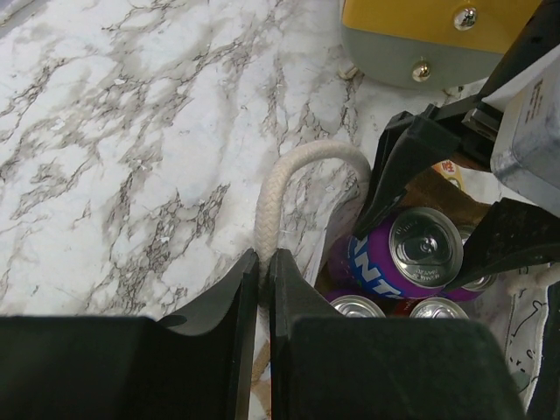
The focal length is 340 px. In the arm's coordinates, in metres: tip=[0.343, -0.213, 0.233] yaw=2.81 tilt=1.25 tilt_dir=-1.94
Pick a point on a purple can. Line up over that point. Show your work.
Purple can: at (411, 255)
Going straight down, the gripper lands at: (266, 257)
Gap right in the image ≈ 0.099 m
Gap up in the image ≈ 0.018 m
Image right, in the arm's axes = (cos(yaw), sin(yaw)) = (cos(2.81), sin(2.81)) = (-0.946, 0.326)
Image up, in the arm's axes = (-sin(yaw), cos(yaw)) = (-0.326, -0.946)
Move = gap right · image right + gap up · image up = 0.099 · (-0.946, 0.326) + 0.018 · (-0.326, -0.946) = (-0.100, 0.015) m
New position = tip + move = (0.343, -0.213) + (-0.100, 0.015) = (0.243, -0.198) m
Distance to move = √((-0.100)² + 0.015²) = 0.101 m
Already lined up (within 0.02 m)? 0.101 ≥ 0.02, so no
